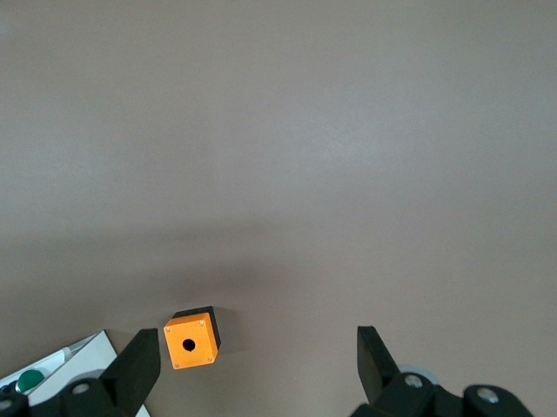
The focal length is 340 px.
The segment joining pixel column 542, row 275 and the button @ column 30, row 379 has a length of 91 centimetres.
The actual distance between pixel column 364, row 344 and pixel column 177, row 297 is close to 55 centimetres.
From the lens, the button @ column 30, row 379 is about 57 centimetres away.
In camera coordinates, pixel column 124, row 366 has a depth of 12 centimetres.
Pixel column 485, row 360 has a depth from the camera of 62 centimetres.
